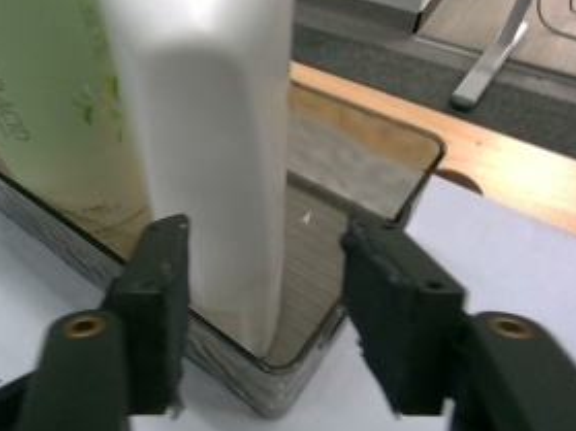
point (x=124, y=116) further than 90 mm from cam yes
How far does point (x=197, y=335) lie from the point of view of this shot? Point (x=197, y=335) lies at roughly 188 mm from the camera.
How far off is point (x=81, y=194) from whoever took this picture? Point (x=81, y=194) is at a depth of 209 mm.
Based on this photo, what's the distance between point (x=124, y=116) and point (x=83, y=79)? A straight line from point (x=124, y=116) to point (x=83, y=79) would be 28 mm long.
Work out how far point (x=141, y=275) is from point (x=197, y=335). The distance from point (x=141, y=275) to point (x=197, y=335) is 120 mm.
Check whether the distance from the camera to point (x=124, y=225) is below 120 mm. no
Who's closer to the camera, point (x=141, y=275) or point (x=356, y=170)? Of point (x=141, y=275) and point (x=356, y=170), the shallower in depth is point (x=141, y=275).
